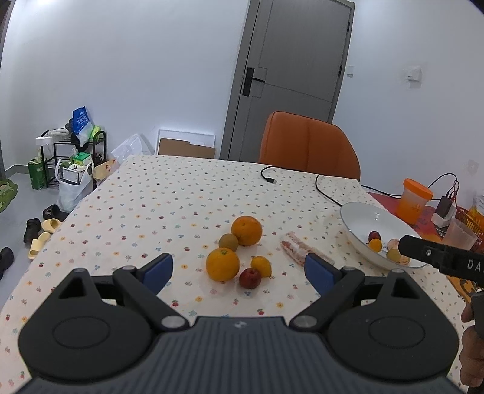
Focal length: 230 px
Which object is larger in real-world size, the red fruit located at column 249, row 279 or the large orange located at column 246, row 227?
(A) the red fruit
(B) the large orange
=> (B)
Would you say the large orange located at column 246, row 227 is farther from the viewer than the orange cup located at column 416, row 196, or closer to the viewer?
(A) closer
(B) farther
=> (A)
is the red fruit located at column 249, row 279 left or right of the orange cup located at column 416, row 196 in this picture?
(A) left
(B) right
=> (A)
which way does the orange cup located at column 416, row 196 need to move to get to the large orange located at column 246, row 227? left or right?
(A) right
(B) left
=> (B)
To reach where the red fruit located at column 249, row 279 sits, must the orange cup located at column 416, row 196 move closer to the camera or farther from the camera?
(A) closer
(B) farther
=> (A)
If the robot picked up the orange cup located at column 416, row 196, which way would it have to carry it in the image to reach the red fruit located at column 249, row 279, down or up?
(A) up
(B) down
=> (B)
